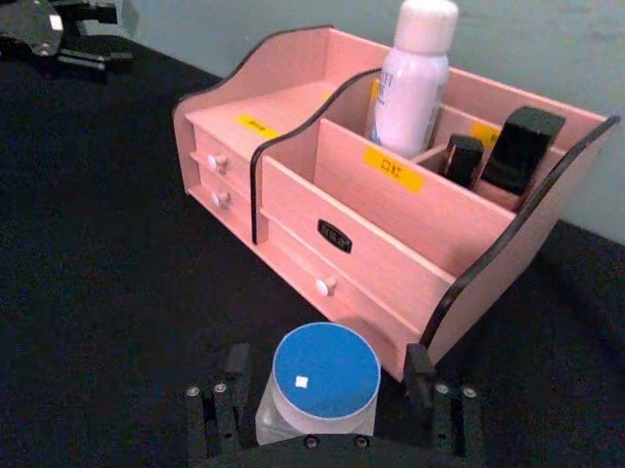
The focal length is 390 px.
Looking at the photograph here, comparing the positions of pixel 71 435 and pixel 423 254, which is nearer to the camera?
pixel 71 435

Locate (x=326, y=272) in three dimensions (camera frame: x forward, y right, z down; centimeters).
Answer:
(27.9, 1.2, 2.8)

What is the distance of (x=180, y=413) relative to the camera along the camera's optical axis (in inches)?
8.82

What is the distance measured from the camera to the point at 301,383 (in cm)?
17.9

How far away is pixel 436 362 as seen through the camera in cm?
25.2

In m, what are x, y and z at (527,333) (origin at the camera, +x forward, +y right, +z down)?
(0.281, 0.160, 0.074)

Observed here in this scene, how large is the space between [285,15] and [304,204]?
14.81 inches

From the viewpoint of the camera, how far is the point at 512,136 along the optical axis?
21.6 centimetres

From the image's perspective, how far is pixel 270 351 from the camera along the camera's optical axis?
0.852 ft

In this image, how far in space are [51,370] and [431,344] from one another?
0.23 meters

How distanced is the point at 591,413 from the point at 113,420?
0.29m

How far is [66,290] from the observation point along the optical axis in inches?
11.27

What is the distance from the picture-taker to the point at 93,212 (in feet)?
1.17

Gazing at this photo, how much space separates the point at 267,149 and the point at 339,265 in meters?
0.10

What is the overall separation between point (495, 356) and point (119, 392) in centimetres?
24.7

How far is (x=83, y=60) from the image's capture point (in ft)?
1.09

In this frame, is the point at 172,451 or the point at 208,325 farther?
the point at 208,325

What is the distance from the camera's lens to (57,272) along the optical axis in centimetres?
29.8

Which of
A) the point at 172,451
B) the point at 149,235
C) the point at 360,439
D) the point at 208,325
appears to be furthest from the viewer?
the point at 149,235

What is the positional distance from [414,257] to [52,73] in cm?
34.3

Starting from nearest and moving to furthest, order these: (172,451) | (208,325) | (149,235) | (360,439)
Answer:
(360,439) → (172,451) → (208,325) → (149,235)

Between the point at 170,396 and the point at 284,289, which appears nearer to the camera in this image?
the point at 170,396

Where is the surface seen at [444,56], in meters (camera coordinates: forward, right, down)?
(0.243, 0.086, -0.113)
